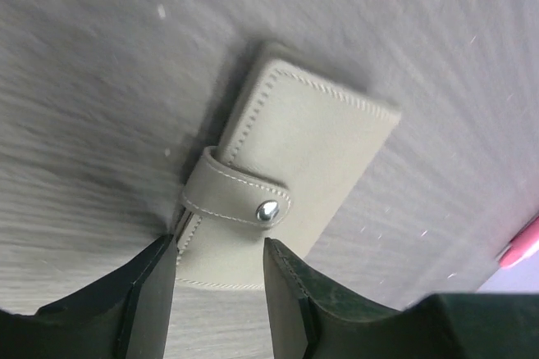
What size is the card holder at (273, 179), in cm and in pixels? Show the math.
Actual span ≈ 10.3 cm
Edge pixels: (209, 288), (333, 82)
Span in pixels = √((333 - 209)² + (288 - 82)²) = 240 px
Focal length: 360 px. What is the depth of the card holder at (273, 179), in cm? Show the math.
Depth = focal length · actual span / span in pixels = 360 · 10.3 / 240 = 15.5 cm
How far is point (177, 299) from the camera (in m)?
0.18
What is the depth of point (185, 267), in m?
0.15
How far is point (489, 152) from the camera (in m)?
0.29
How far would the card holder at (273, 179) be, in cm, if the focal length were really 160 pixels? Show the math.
Depth = focal length · actual span / span in pixels = 160 · 10.3 / 240 = 6.9 cm
